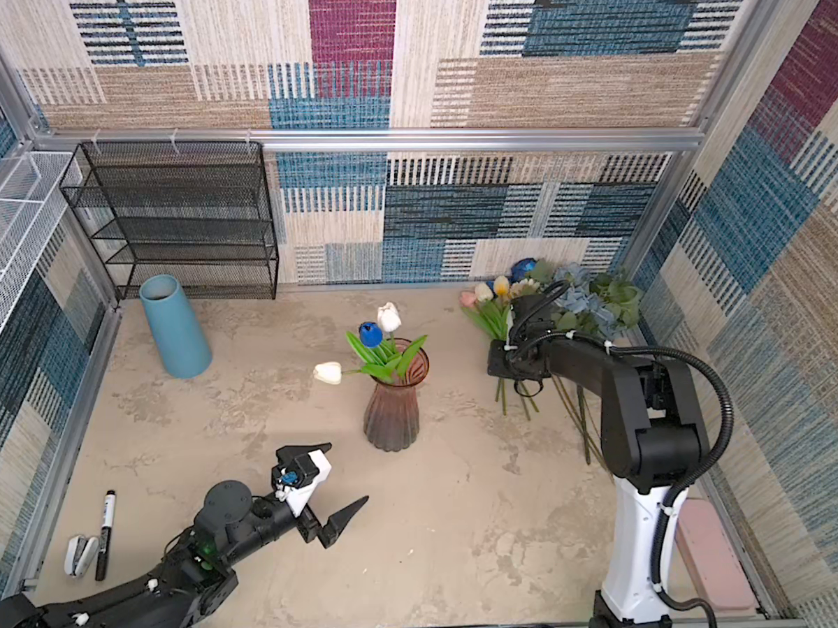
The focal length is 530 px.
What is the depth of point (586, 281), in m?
1.138
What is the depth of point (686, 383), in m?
0.598
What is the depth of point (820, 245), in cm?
74.5
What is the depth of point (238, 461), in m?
0.964
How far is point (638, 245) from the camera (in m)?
1.183
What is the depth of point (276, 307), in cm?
119.2
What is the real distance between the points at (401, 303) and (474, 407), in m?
0.303
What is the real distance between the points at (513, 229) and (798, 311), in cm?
53.8
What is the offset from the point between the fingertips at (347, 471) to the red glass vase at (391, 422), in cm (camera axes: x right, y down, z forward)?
8.4, -3.1, 25.0
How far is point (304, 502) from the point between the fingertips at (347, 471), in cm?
10.9
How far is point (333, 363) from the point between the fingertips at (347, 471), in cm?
15.9
